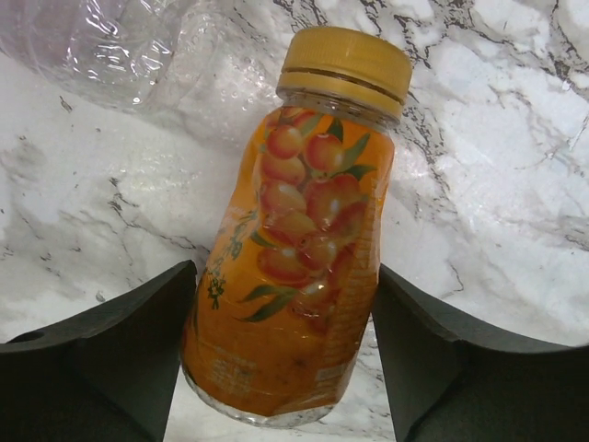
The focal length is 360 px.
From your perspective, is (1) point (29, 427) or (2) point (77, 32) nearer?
(1) point (29, 427)

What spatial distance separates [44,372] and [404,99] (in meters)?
0.108

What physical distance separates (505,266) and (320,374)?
4.34 inches

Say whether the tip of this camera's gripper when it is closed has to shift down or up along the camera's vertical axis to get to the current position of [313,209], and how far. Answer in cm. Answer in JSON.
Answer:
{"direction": "up", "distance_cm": 2.3}

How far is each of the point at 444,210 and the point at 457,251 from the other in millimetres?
21

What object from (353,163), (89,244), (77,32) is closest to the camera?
(353,163)

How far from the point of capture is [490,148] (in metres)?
0.148

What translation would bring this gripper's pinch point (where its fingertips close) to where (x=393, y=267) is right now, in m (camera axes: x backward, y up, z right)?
(-0.011, 0.000, 0.049)

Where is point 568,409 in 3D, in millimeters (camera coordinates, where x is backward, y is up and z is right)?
(-45, -23, 34)

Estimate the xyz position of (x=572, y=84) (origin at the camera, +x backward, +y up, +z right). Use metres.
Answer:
(-0.143, 0.057, 0.110)

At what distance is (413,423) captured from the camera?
0.302 feet

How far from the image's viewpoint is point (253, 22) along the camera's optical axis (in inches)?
5.22

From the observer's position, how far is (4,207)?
14.7cm

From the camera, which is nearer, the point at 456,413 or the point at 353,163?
the point at 456,413

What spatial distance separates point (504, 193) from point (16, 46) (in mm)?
201

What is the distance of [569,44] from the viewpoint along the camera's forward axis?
0.456 feet

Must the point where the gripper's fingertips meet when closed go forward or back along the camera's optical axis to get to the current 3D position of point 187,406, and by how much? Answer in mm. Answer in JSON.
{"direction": "forward", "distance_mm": 27}

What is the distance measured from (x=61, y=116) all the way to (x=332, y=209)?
11.6cm

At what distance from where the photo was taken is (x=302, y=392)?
0.327 ft

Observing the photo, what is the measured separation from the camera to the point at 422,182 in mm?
151

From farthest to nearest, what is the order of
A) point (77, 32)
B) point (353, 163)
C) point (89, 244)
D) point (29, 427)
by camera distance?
point (89, 244)
point (77, 32)
point (353, 163)
point (29, 427)

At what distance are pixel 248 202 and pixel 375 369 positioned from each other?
0.383ft

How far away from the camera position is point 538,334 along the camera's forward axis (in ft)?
0.567

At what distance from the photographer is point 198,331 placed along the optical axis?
0.339ft

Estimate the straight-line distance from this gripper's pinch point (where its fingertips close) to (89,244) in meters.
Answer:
0.083

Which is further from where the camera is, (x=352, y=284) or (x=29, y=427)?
(x=352, y=284)

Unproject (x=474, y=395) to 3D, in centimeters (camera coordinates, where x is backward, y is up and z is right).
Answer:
(-6.1, -2.9, 3.0)
